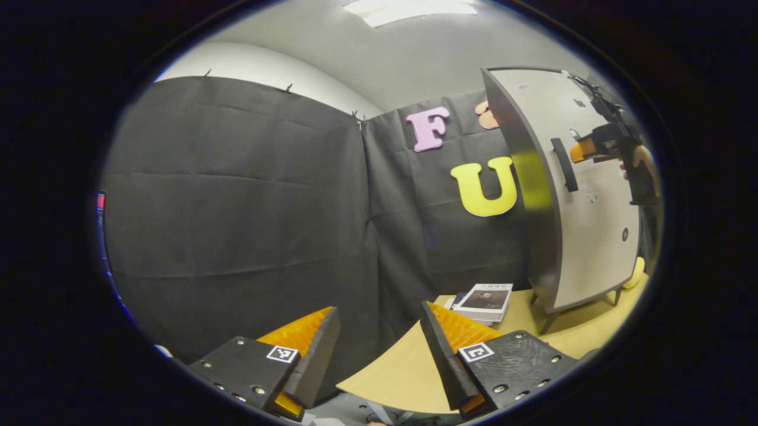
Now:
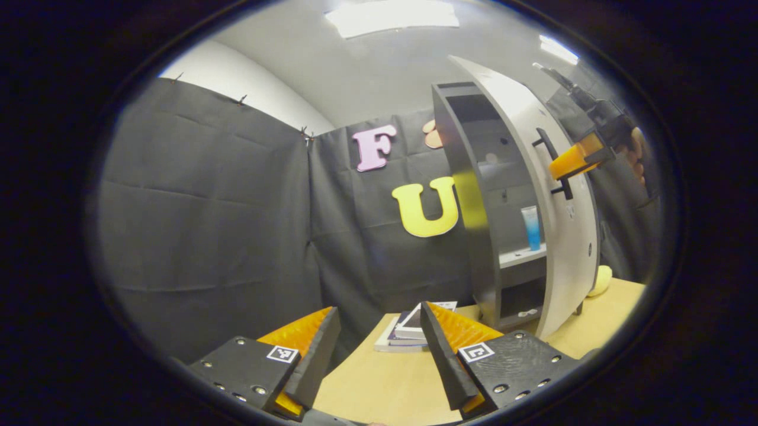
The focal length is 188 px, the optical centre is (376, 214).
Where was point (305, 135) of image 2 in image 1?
[357, 119]
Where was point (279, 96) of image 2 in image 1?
[321, 83]
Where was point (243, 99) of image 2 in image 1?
[289, 88]
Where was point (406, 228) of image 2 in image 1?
[465, 207]
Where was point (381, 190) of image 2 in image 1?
[439, 169]
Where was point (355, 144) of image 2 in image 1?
[409, 125]
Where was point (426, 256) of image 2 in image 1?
[484, 236]
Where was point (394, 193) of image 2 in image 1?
[453, 172]
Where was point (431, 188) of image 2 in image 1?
[489, 167]
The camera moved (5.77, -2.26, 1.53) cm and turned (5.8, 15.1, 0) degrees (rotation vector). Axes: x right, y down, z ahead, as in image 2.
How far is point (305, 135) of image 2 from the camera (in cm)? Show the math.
In image 1: (357, 119)
Lens distortion: too large to triangulate
Estimated depth ~ 138.7 cm
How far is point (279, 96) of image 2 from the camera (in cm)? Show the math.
In image 1: (321, 83)
Lens distortion: too large to triangulate
Estimated depth ~ 149.5 cm
